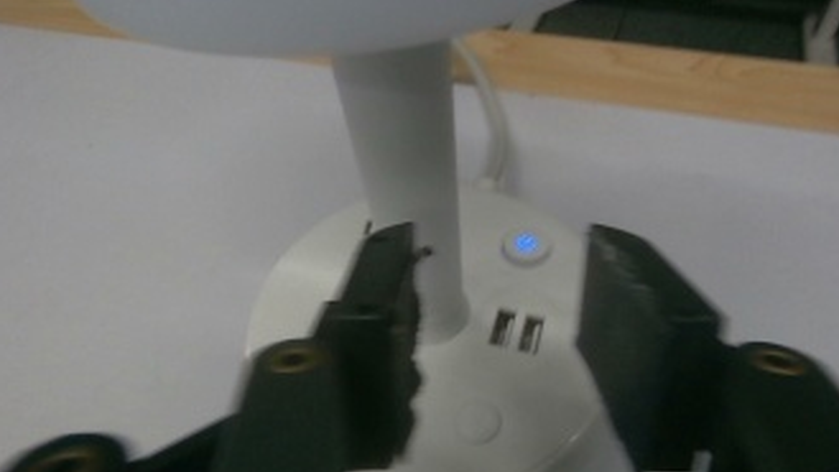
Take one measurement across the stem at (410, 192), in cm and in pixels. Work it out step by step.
Physical span ≈ 2.1 cm
Opposite edges: (367, 196), (458, 189)
Span in the image = sqrt((458 - 367)^2 + (196 - 189)^2) = 91 px
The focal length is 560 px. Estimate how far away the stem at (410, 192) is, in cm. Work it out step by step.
Depth = focal length * physical span / span in the image = 560 * 2.1 / 91 = 12.9 cm
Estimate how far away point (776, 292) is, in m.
0.207
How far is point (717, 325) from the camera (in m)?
0.073
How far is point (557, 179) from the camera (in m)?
0.250
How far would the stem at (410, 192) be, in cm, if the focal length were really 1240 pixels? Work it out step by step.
Depth = focal length * physical span / span in the image = 1240 * 2.1 / 91 = 28.6 cm
